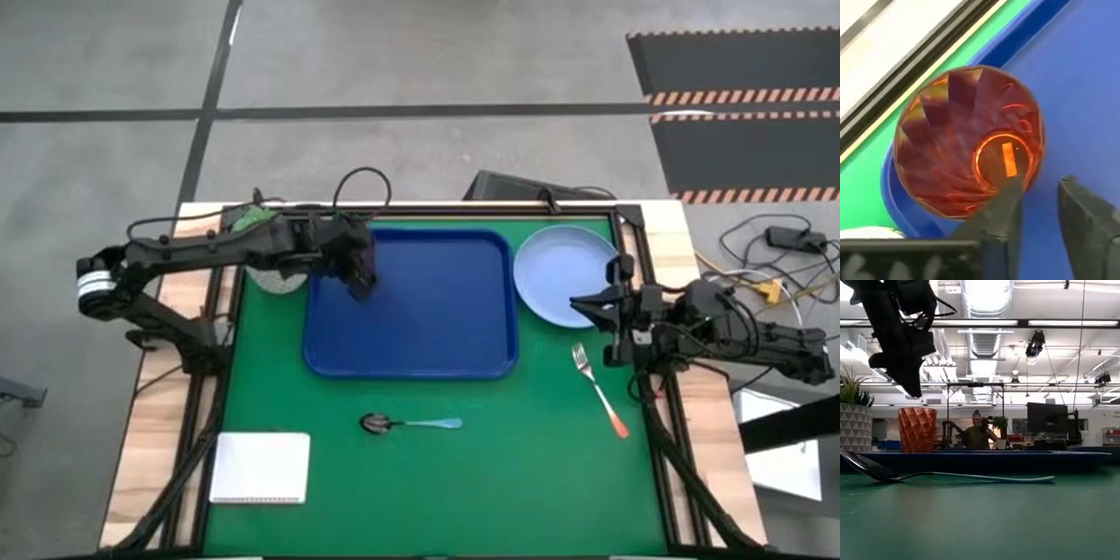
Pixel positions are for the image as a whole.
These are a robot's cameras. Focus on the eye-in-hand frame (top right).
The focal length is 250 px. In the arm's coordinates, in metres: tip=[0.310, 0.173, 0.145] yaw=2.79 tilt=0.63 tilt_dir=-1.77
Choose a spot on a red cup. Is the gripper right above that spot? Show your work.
Red cup: at (970, 152)
Going straight down, the gripper lands at: (1043, 201)
Gap right in the image ≈ -0.048 m
Gap up in the image ≈ 0.028 m
Image right, in the arm's axes = (cos(yaw), sin(yaw)) = (cos(2.79), sin(2.79)) = (-0.939, 0.344)
Image up, in the arm's axes = (-sin(yaw), cos(yaw)) = (-0.344, -0.939)
Move = gap right × image right + gap up × image up = -0.048 × (-0.939, 0.344) + 0.028 × (-0.344, -0.939) = (0.035, -0.043) m
Goal = tip + move = (0.310, 0.173) + (0.035, -0.043) = (0.345, 0.130) m
Distance to move = √(0.035² + (-0.043)²) = 0.055 m
Lined up (within 0.02 m)? 0.055 ≥ 0.02, so no
